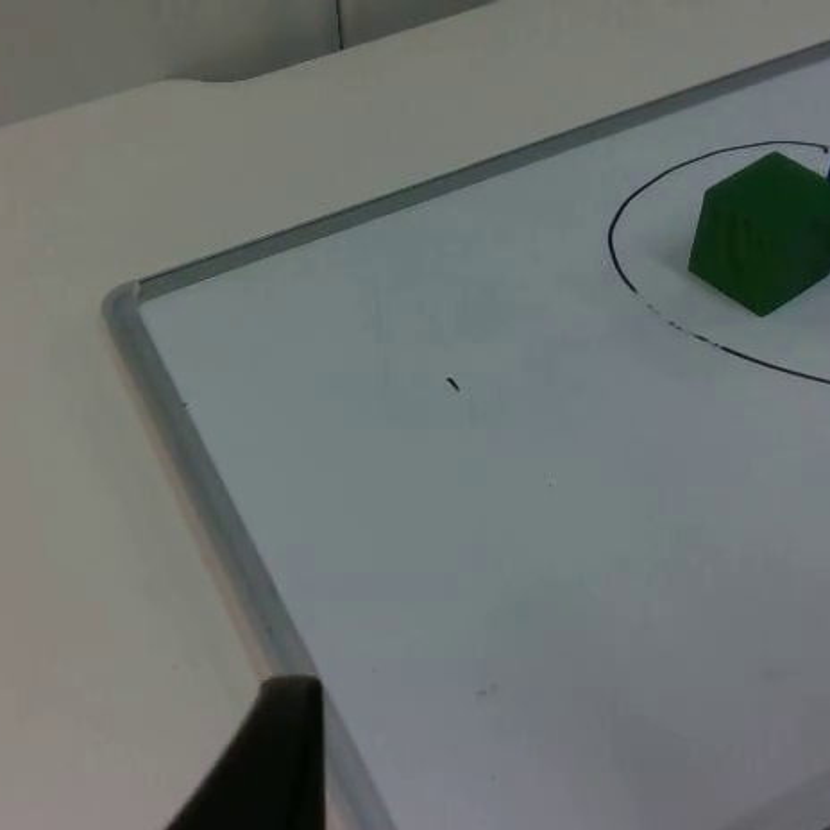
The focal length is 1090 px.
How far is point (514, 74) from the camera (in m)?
0.706
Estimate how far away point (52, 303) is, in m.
0.589
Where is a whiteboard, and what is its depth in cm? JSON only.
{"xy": [576, 526], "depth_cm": 46.8}
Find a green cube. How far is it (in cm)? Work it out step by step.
Location: (775, 222)
Opposite edges: (731, 296), (805, 168)
Apparent size = √((805 - 731)² + (296 - 168)²) = 148 px
Physical size ≈ 6.8 cm
Depth = focal length × physical size / apparent size = 1090 × 6.8 / 148 = 50.1 cm
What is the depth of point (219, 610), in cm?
45.3
